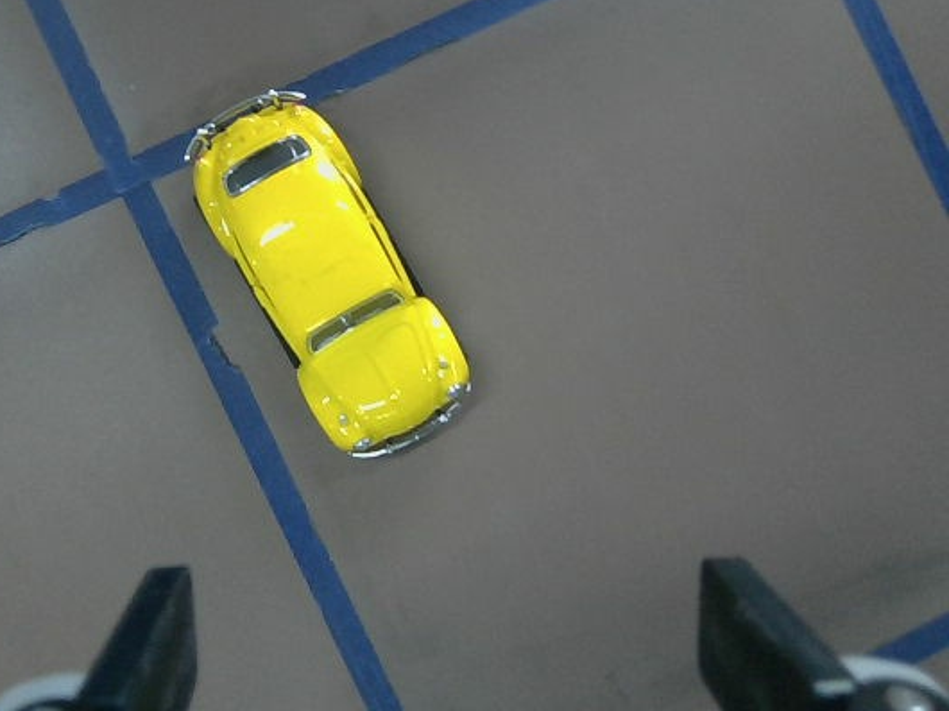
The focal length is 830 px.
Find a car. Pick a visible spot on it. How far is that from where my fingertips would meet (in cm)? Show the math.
Where the fingertips would meet: at (440, 581), depth ≈ 16.0 cm
Car: at (378, 357), depth ≈ 23.9 cm
Ahead = object depth − fingertip depth = 23.9 − 16.0 = 7.9 cm
Right of the fingertips ≈ -1.2 cm
Down from the fingertips ≈ -3.6 cm
Total distance = √(ahead² + right² + down²) = √(7.9² + (-1.2)² + (-3.6)²) = 8.8 cm
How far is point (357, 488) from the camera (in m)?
0.265
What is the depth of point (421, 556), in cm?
26.5
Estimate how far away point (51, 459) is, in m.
0.263
